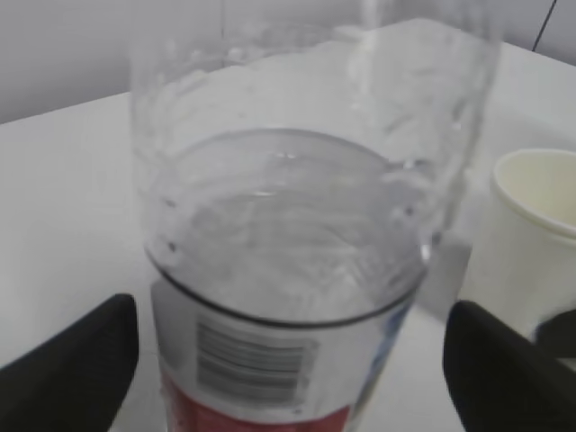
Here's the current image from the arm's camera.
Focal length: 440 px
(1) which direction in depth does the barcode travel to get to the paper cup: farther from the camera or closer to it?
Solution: farther
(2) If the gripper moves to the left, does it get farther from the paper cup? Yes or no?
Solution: yes
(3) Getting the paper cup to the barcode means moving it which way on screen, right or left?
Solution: left
